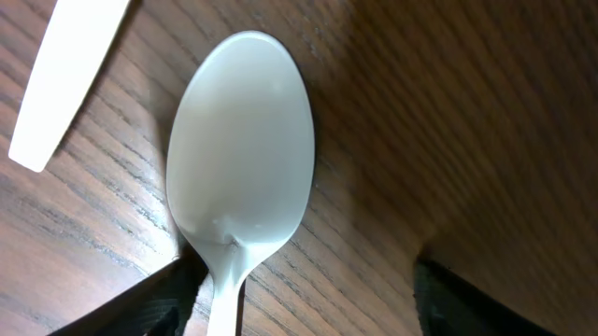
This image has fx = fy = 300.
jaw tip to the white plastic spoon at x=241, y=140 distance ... 47 mm.
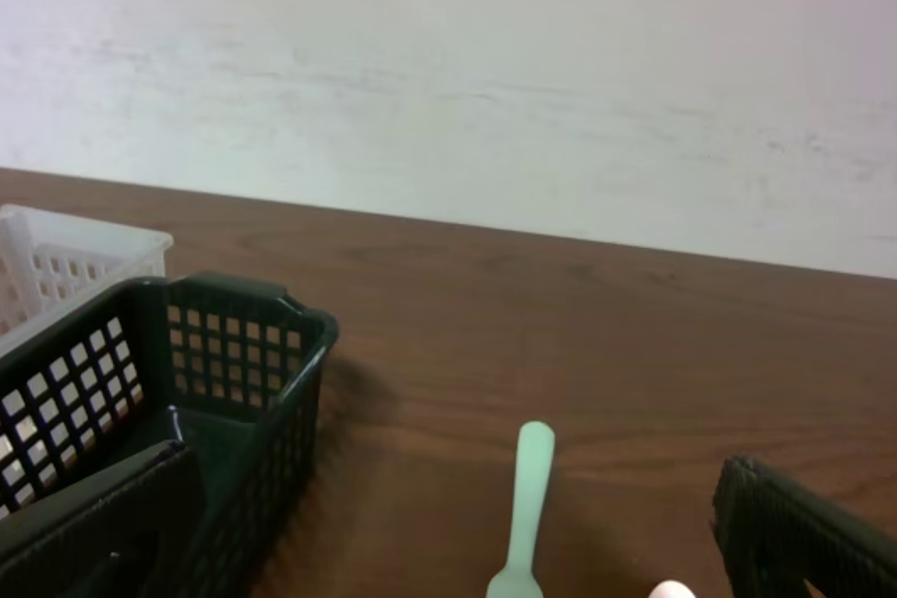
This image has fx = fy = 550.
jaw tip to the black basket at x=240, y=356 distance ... 265 mm.
